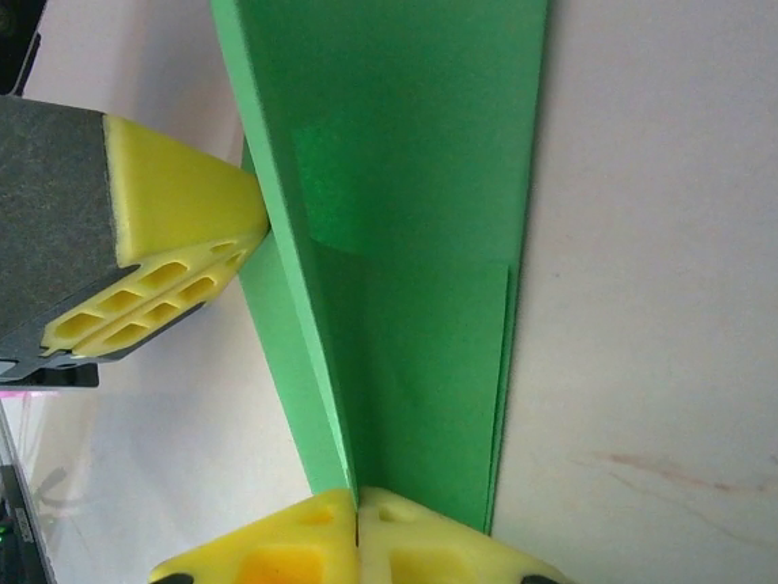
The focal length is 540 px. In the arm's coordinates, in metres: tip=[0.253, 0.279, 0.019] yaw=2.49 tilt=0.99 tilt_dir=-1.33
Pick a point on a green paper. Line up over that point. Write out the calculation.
Green paper: pixel (387, 112)
Spot straight below the gripper: (398, 507)
Error right in the picture ≈ 0.007 m, after correcting for the viewing angle (in raw pixels, the point is left of the landing spot)
Error up in the picture ≈ 0.071 m
Picture right, in the arm's axes = (cos(yaw), sin(yaw)) = (cos(2.49), sin(2.49)) = (-0.795, 0.606)
Picture up, in the arm's axes = (-sin(yaw), cos(yaw)) = (-0.606, -0.795)
Move = error right * picture right + error up * picture up = 0.007 * (-0.795, 0.606) + 0.071 * (-0.606, -0.795) = (-0.049, -0.052) m
New position = tip + move = (0.253, 0.279) + (-0.049, -0.052) = (0.204, 0.227) m
Length of the move = sqrt((-0.049)^2 + (-0.052)^2) = 0.071 m
Already lined up (within 0.02 m)? 0.071 >= 0.02, so no
